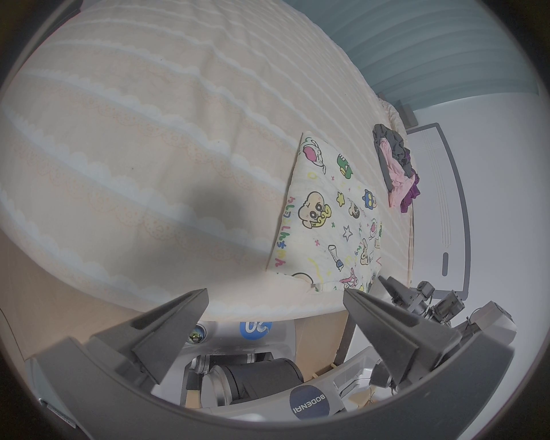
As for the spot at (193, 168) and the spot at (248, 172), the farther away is the spot at (248, 172).
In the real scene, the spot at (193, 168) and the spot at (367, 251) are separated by 12.2 in, point to point.
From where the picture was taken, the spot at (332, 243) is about 7.1 in away.
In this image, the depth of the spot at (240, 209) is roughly 5.9 in.
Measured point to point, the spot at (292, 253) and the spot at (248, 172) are 3.9 in apart.
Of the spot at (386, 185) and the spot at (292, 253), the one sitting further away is the spot at (386, 185).
